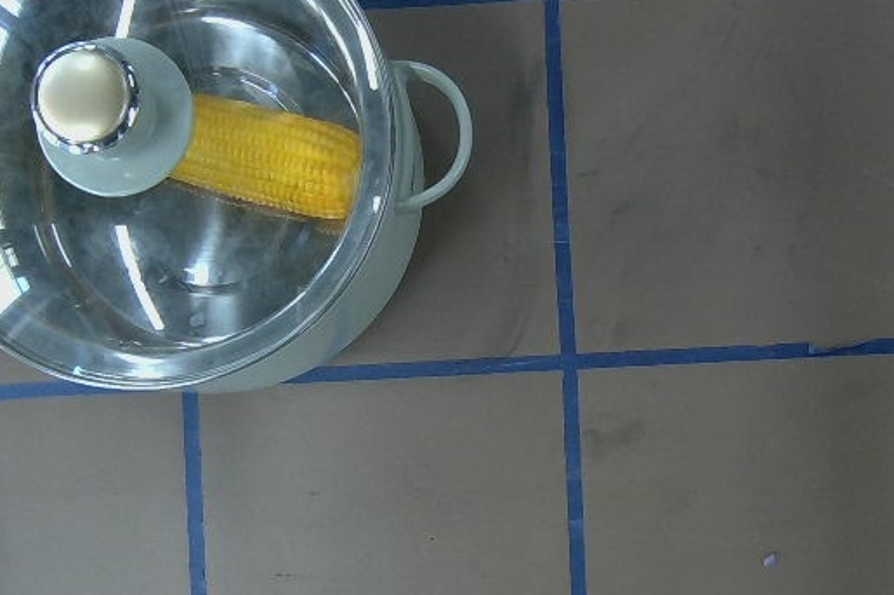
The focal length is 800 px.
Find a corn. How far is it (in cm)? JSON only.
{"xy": [257, 155], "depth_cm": 42.3}
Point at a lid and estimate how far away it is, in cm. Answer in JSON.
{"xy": [141, 278], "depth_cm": 44.5}
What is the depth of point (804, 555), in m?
0.513
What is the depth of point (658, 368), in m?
0.514
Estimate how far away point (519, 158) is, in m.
0.514
